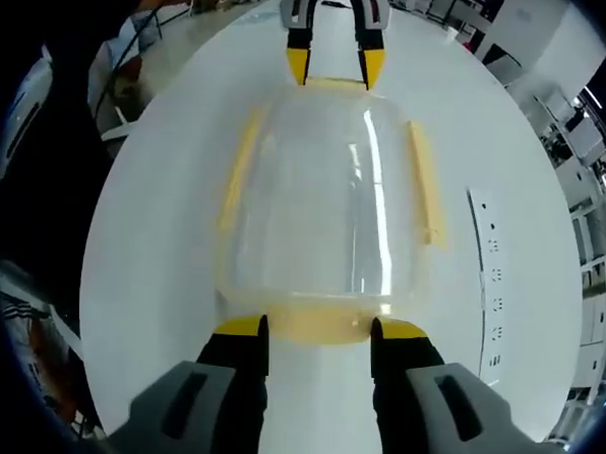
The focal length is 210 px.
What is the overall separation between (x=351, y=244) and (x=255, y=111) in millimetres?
232

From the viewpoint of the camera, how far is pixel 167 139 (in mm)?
260

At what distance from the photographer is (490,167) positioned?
27.2cm

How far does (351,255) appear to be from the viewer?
0.655ft

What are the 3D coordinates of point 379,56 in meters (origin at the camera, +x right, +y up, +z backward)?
(0.069, 0.163, -0.146)

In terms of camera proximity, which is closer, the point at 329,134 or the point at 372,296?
the point at 372,296

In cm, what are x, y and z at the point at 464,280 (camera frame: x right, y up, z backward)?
(19.6, -6.8, -20.3)

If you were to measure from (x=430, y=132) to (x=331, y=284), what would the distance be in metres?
0.294

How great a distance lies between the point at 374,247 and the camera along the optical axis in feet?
0.665

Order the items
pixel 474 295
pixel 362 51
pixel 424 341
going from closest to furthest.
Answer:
pixel 424 341, pixel 362 51, pixel 474 295

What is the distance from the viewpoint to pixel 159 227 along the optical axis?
0.214 m

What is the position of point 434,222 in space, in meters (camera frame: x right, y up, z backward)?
(0.159, 0.005, -0.225)

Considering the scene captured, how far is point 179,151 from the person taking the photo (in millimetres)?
251

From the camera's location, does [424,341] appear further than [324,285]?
No

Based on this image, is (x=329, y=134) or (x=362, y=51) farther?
(x=329, y=134)

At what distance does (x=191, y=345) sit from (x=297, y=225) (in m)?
0.168

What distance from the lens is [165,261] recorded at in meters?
0.202

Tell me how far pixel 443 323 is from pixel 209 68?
59.5 centimetres

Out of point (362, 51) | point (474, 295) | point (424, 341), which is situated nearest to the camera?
point (424, 341)

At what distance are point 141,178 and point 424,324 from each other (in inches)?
15.93

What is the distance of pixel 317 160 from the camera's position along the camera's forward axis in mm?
223

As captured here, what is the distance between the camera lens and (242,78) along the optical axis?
312 millimetres

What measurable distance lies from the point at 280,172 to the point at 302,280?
0.112 metres
